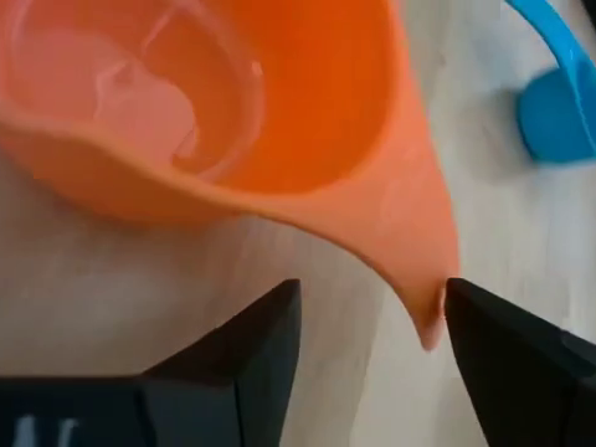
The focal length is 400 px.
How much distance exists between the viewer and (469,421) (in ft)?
0.58

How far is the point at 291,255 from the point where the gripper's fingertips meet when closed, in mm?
32

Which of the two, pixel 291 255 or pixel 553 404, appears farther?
pixel 291 255

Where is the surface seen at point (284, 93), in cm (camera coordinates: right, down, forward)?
(-0.4, -3.8, 11.9)

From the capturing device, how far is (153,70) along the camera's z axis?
109 millimetres

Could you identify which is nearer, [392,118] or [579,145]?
[392,118]

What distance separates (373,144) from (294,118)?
0.04 m

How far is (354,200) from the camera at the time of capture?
0.08 meters

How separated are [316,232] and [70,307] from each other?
59 mm

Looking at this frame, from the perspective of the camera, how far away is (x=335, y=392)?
132 mm

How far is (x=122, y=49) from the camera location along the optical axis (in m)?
0.10

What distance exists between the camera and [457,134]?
0.675ft

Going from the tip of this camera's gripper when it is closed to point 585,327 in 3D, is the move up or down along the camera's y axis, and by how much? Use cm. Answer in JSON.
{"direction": "down", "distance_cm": 6.0}

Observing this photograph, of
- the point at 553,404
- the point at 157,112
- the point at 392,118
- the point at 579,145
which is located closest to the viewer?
the point at 553,404

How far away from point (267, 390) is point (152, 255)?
48 millimetres

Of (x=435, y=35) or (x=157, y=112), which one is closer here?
(x=157, y=112)

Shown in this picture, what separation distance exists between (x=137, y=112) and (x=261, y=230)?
1.82 inches

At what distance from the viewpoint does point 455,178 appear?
0.649ft

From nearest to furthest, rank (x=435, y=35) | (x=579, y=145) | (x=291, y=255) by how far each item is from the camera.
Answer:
1. (x=291, y=255)
2. (x=435, y=35)
3. (x=579, y=145)

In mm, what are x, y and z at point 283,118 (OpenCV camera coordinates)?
(-4, -30, 117)

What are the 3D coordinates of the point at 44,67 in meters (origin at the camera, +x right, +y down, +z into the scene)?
(-0.057, -0.035, 0.095)

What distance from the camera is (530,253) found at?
0.24 metres

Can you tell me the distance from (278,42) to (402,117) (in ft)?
0.16

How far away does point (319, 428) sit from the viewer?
0.414 feet

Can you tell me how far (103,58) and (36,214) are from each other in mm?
41

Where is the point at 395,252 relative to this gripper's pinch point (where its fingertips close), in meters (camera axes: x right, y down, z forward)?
(0.001, -0.013, -0.022)

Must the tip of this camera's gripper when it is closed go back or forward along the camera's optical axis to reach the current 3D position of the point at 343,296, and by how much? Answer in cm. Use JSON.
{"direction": "forward", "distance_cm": 3.3}
